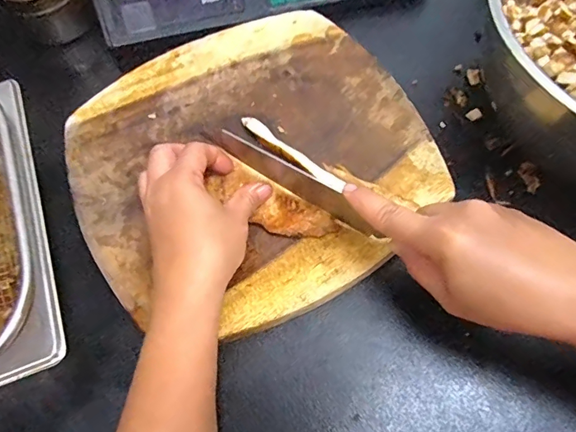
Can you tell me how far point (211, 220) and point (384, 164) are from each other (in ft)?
0.513

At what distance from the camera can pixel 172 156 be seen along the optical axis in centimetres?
33.0

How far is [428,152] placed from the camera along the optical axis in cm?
36.9

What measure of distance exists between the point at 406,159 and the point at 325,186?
72 mm

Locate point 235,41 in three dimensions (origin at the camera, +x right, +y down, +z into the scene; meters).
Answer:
(-0.053, -0.171, 0.438)

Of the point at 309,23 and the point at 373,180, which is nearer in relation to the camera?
the point at 373,180

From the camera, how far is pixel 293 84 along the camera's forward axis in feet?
1.356

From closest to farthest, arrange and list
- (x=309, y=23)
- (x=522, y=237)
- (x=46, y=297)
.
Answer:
(x=522, y=237)
(x=46, y=297)
(x=309, y=23)

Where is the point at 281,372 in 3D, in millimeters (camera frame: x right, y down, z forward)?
(-5, 119, 322)

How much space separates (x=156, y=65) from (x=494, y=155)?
32.3 centimetres

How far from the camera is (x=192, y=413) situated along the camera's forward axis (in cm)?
24.8

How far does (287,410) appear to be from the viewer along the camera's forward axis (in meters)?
0.311

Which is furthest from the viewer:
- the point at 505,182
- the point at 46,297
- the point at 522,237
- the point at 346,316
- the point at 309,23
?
the point at 309,23

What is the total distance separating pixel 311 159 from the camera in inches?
14.59

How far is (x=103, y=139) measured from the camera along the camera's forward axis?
39.5 cm

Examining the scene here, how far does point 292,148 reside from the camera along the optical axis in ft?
1.222

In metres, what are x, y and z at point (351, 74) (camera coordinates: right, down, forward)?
(0.057, -0.128, 0.410)

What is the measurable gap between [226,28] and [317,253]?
0.258m

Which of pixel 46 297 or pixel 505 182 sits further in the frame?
pixel 505 182

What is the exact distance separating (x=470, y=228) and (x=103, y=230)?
0.277 metres

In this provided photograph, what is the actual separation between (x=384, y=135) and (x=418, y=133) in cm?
2.8

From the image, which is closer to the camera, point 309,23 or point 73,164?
point 73,164

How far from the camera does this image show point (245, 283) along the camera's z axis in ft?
1.083
